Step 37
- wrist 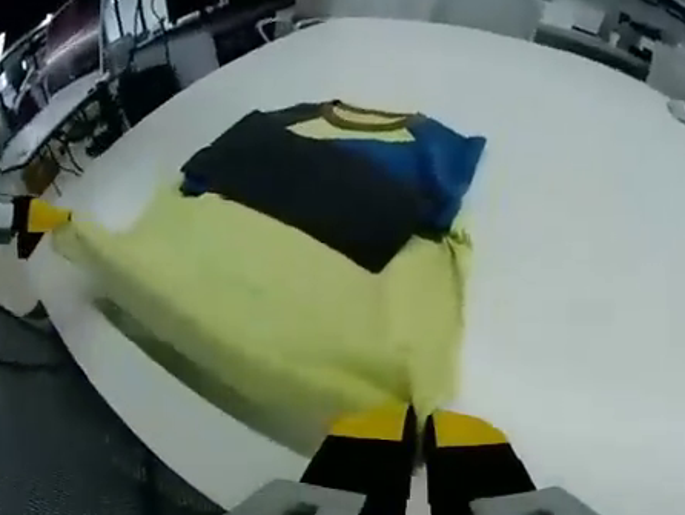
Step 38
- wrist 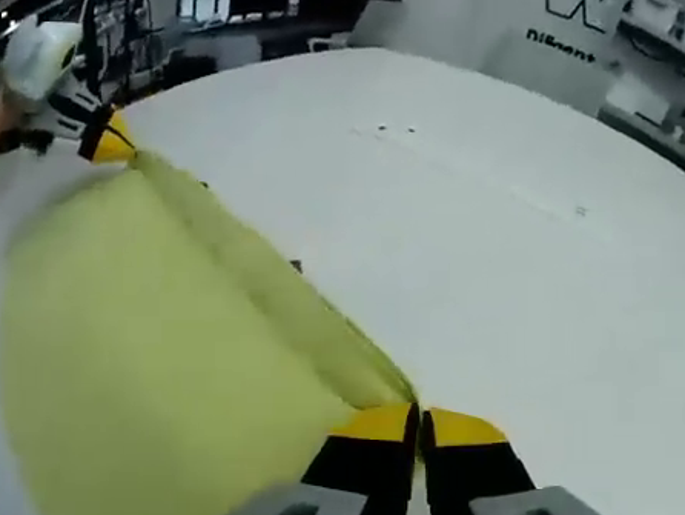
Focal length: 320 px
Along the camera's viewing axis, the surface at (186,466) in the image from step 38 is 9.7 cm out.
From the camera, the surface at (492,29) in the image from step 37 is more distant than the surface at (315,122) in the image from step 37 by 52.2 cm.
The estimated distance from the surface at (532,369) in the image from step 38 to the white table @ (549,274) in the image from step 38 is 8.1 cm.
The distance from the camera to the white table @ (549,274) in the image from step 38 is 18.7 cm.
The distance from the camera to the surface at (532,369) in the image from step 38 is 13.8 cm.
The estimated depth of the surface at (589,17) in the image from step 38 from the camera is 127.5 cm.
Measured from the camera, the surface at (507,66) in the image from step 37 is 53.8 cm away.
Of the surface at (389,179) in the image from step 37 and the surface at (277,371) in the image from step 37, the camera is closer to the surface at (277,371) in the image from step 37.
